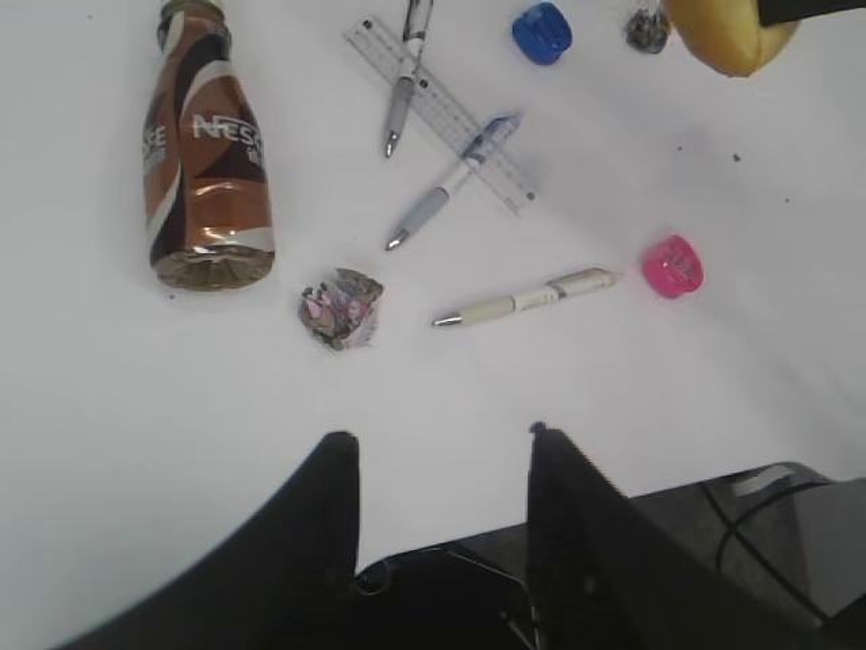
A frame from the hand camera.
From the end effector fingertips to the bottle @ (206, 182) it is 22.9 cm.
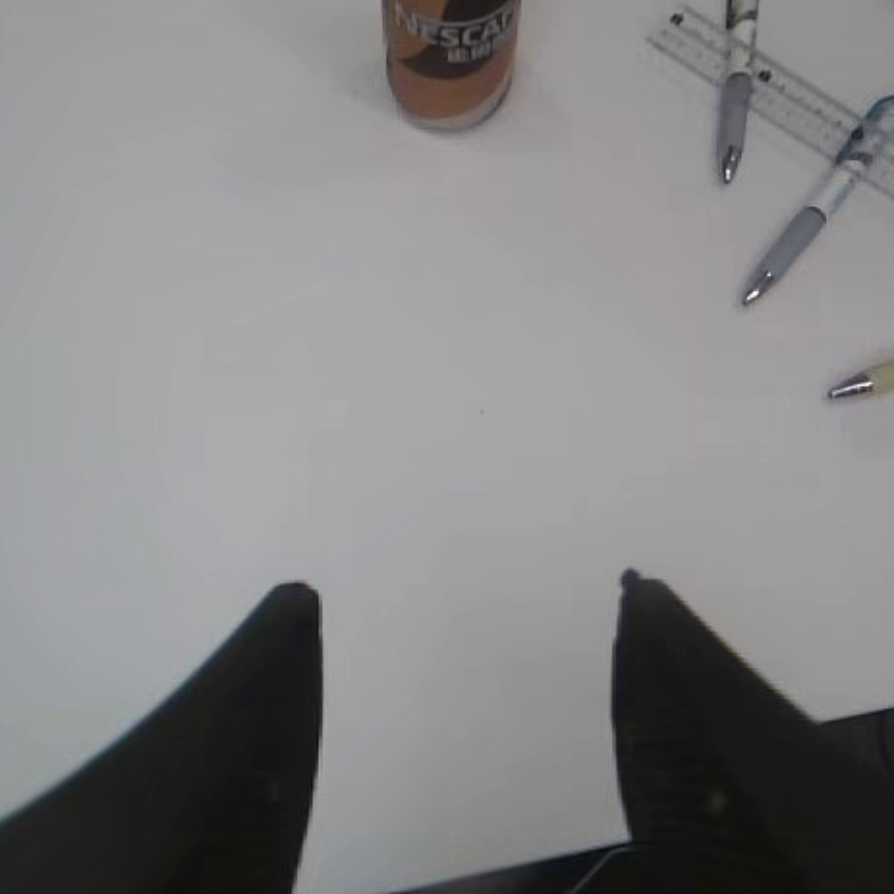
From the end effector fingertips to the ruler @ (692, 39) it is 41.1 cm.
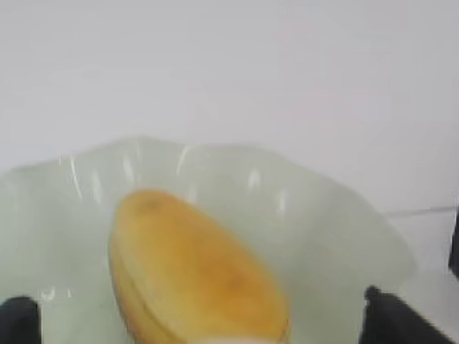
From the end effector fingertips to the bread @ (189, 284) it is 14.9 cm.
